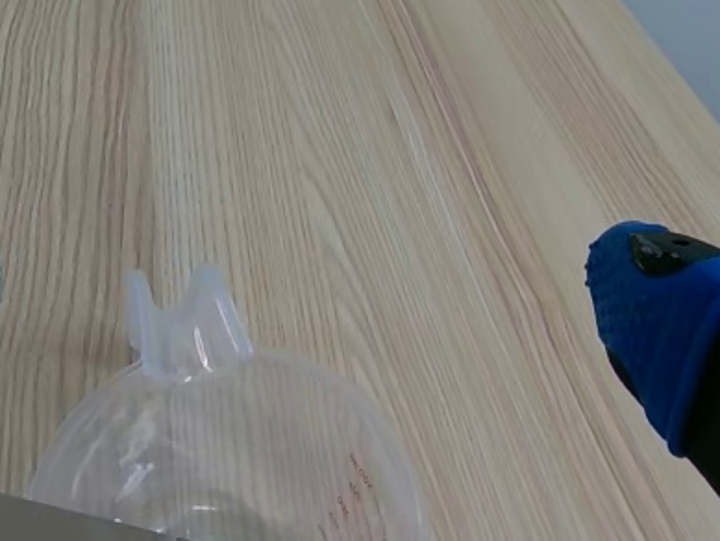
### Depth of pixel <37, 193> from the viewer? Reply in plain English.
12.7 in.

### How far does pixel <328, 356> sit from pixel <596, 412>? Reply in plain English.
Looks like 4.8 in.

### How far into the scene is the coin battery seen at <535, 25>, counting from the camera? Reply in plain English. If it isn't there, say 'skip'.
skip

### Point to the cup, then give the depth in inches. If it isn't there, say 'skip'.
<243, 515>, 9.8 in

